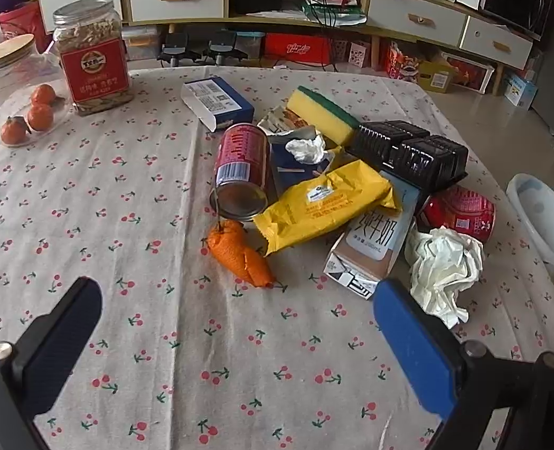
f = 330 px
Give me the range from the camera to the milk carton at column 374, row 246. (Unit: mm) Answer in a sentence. From where the picture was taken, the milk carton at column 374, row 246 is about 244 millimetres away.
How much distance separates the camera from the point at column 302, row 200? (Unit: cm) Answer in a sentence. From where the picture was taken, the point at column 302, row 200 is about 27.6 centimetres away.
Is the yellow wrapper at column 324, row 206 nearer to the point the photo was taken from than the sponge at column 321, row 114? Yes.
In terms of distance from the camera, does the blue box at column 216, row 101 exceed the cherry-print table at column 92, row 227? Yes.
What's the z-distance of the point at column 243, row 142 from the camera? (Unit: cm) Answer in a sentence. The estimated depth of the point at column 243, row 142 from the camera is 28.6 centimetres.
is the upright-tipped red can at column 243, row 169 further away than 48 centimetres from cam No.
